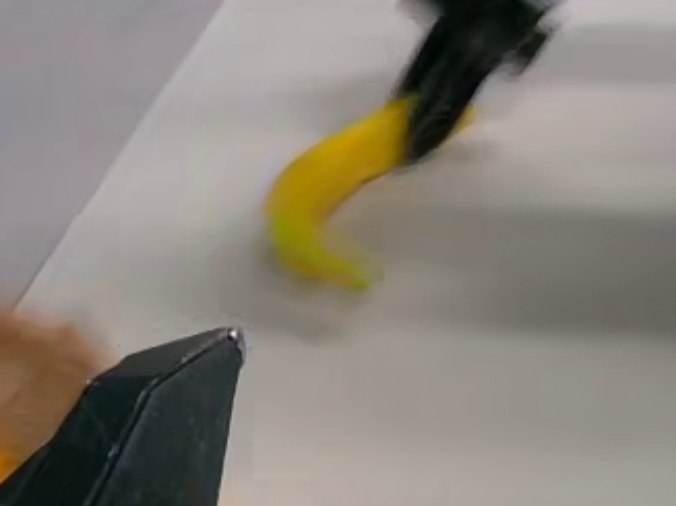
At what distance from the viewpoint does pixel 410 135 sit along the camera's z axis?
1.338 ft

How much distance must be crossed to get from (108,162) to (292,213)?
0.182m

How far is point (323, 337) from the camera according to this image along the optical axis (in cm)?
35.1

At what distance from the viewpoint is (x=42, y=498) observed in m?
0.067

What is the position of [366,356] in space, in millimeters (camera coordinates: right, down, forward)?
(12, 43, 336)

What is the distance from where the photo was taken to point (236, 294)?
15.17 inches

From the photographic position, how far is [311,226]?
1.224 ft

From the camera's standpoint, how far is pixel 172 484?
0.080m

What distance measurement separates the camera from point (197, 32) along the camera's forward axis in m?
0.629

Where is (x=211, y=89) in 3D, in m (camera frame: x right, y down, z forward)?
(-0.080, -0.105, 0.553)

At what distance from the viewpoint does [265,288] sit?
38.3 cm

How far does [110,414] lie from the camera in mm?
76

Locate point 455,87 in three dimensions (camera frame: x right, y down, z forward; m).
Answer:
(0.056, -0.078, 0.391)
